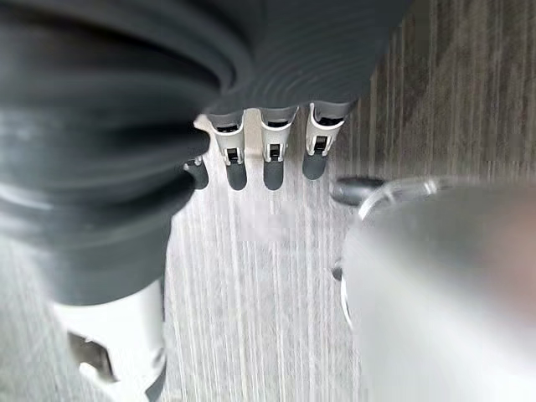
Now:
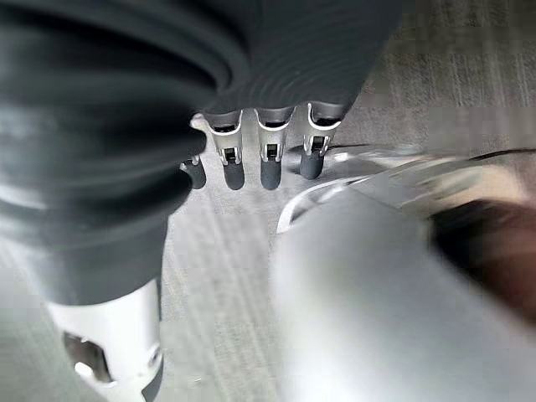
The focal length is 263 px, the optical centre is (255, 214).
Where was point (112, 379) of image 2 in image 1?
on the gripper
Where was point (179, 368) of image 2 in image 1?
hidden
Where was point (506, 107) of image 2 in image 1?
hidden
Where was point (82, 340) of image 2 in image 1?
on the gripper
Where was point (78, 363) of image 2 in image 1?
on the gripper
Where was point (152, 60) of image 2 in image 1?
on the gripper
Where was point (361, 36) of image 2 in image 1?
on the gripper
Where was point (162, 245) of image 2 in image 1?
on the gripper
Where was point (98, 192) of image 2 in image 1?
on the gripper
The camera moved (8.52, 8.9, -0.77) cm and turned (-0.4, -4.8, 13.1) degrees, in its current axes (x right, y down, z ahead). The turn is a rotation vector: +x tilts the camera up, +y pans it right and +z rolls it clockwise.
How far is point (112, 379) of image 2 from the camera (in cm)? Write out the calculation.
Same point in image 1: it moves with the camera, so can't triangulate
Depth by eye ~ 7.2 cm
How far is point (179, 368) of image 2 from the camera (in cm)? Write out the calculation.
Same point in image 1: hidden, so can't triangulate
Depth by eye ~ 81.3 cm
